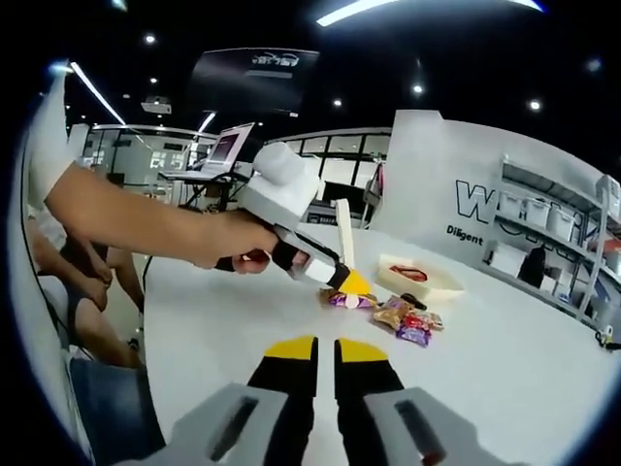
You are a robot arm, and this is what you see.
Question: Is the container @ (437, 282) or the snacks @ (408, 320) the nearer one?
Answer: Going with the snacks.

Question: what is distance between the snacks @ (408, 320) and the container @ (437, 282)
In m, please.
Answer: It comes to 0.252 m.

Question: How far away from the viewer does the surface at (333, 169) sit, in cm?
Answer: 404.4 cm from the camera.

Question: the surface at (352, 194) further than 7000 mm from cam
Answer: no

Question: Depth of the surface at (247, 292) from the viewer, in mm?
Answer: Estimated at 239 mm.

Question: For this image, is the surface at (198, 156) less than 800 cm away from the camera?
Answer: yes

